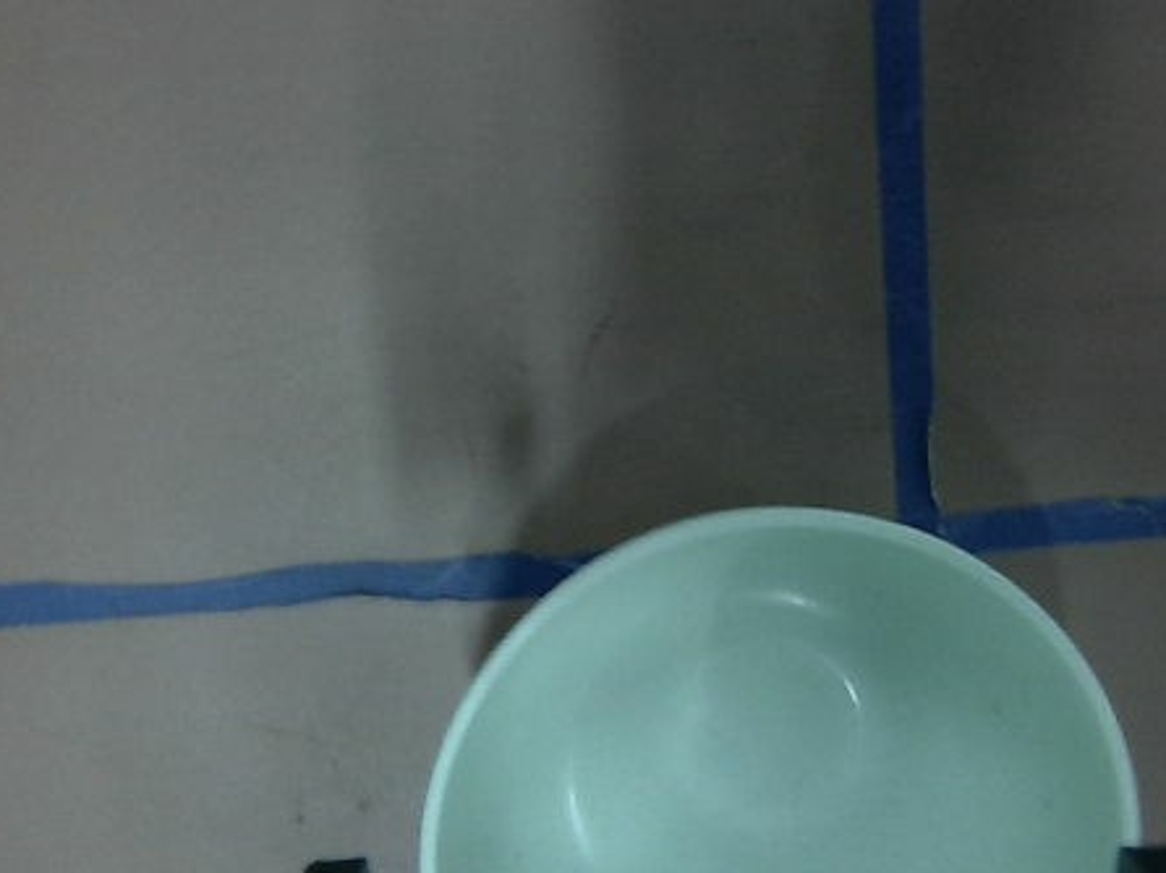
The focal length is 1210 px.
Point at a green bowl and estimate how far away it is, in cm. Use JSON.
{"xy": [782, 793], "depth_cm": 27.7}
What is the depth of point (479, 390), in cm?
26.6
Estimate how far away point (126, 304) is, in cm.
25.9
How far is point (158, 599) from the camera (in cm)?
27.0
